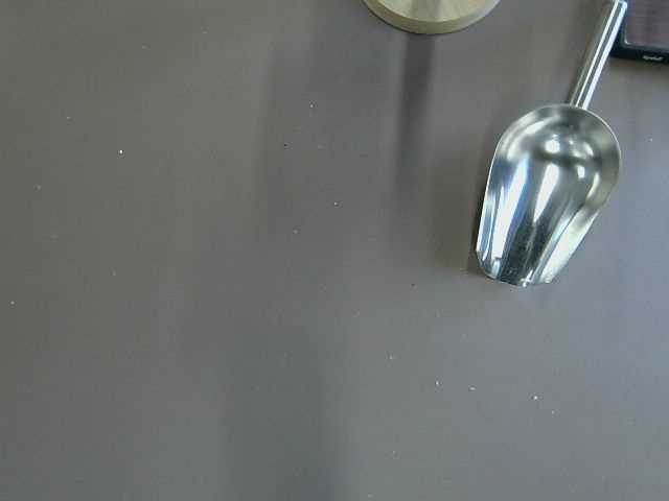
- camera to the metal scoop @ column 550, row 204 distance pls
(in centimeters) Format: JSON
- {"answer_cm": 39.6}
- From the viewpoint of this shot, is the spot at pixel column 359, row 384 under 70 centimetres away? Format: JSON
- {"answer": true}
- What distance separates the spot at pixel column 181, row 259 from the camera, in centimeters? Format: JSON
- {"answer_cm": 42.4}
